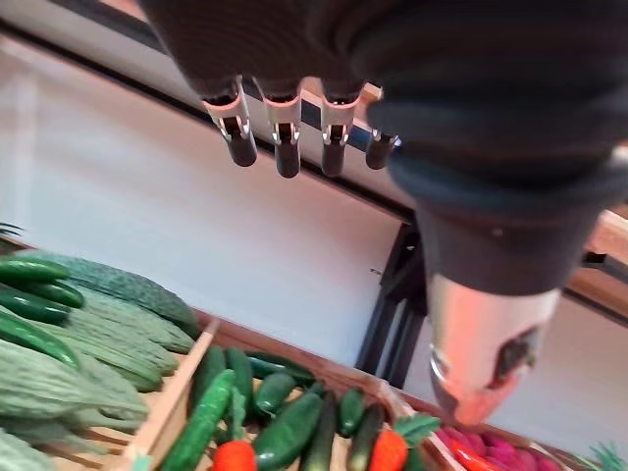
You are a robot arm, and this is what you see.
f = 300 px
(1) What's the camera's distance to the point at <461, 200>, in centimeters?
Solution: 5.6 centimeters.
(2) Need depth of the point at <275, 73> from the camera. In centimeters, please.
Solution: 7.7 centimeters.
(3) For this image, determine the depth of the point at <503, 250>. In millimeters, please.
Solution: 58 millimeters.
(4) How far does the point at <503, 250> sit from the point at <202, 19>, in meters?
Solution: 0.078 meters.
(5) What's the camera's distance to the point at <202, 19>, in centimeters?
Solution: 6.1 centimeters.
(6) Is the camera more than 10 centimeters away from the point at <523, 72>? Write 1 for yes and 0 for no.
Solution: 0
